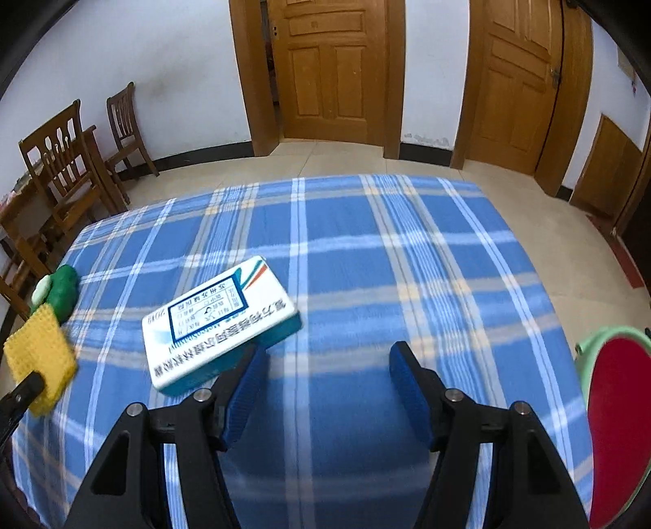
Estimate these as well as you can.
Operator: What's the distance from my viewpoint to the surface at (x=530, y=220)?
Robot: 41.8 inches.
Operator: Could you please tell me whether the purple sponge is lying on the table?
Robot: The sponge is yellow, not purple.
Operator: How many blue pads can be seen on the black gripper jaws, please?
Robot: There are two blue pads on the gripper jaws.
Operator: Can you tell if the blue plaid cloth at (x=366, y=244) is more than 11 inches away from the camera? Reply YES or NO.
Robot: NO.
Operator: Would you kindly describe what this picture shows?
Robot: A black gripper reaches over a table with a blue and white plaid cloth, holding a white and teal box, a yellow sponge and a green and white object, with wooden chairs and doors behind.
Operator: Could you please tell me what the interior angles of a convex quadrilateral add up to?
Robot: The interior angles of a convex quadrilateral add up to 360 degrees.
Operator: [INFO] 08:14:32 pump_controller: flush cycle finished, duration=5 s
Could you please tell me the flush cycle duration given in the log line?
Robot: The flush cycle duration was 5 s.
